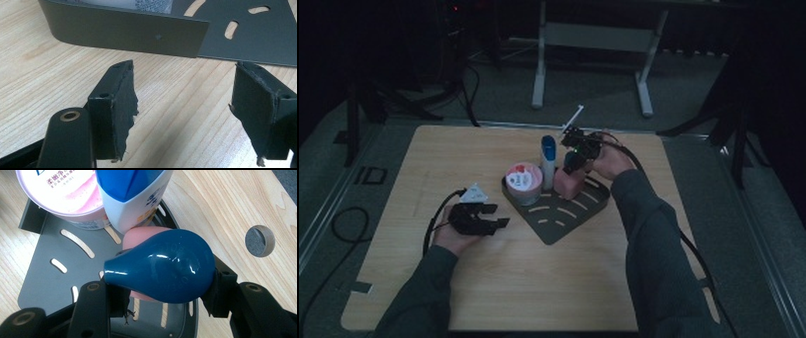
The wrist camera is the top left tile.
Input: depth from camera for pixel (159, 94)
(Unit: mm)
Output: About 152 mm.
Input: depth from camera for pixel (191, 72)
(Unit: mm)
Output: About 162 mm.
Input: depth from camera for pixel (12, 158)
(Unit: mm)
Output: About 65 mm.
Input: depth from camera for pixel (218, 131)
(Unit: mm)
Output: About 141 mm.
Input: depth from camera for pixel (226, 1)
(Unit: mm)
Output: About 204 mm.
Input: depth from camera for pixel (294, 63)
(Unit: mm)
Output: About 169 mm.
